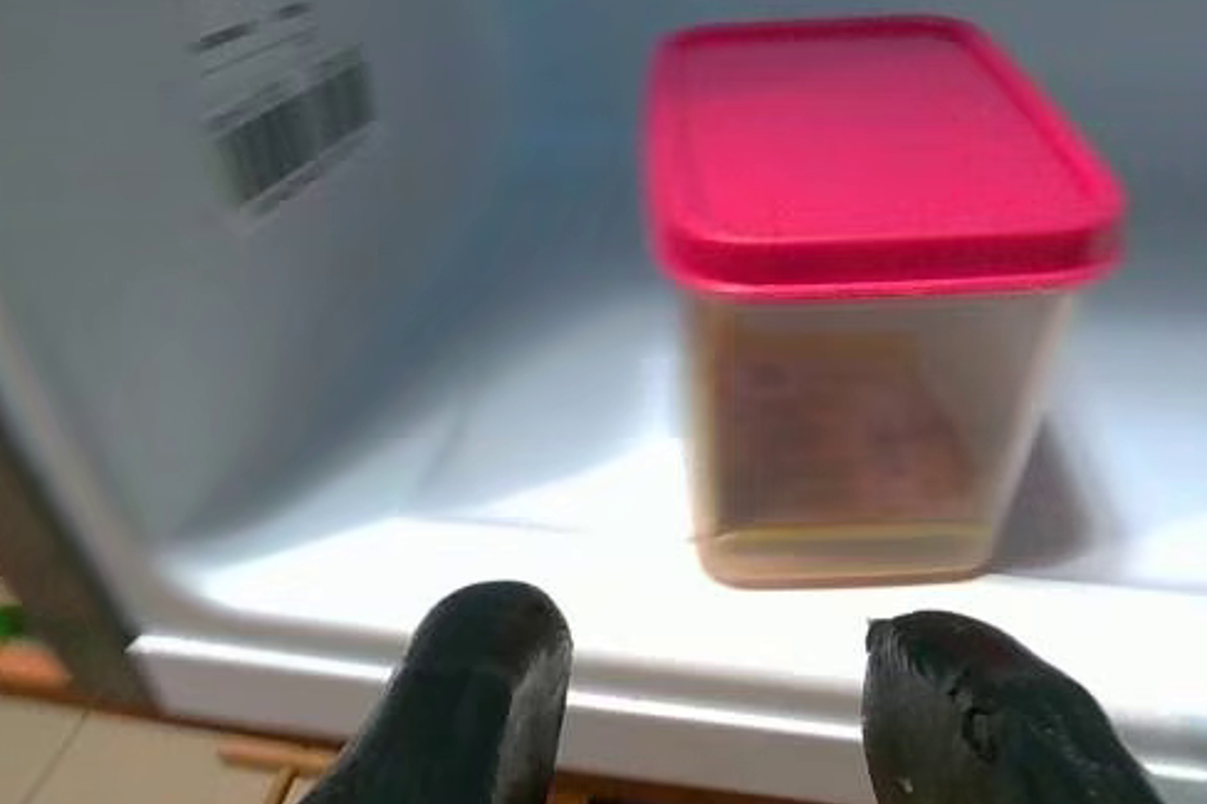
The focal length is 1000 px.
Quick check: width of the pink-lidded container?
(1) 19.8 cm
(2) 4.8 cm
(3) 12.4 cm
(4) 7.7 cm
Answer:
(2) 4.8 cm
please estimate depth for the pink lid
(1) 22.8 cm
(2) 8.4 cm
(3) 37.6 cm
(4) 13.8 cm
Answer:
(4) 13.8 cm
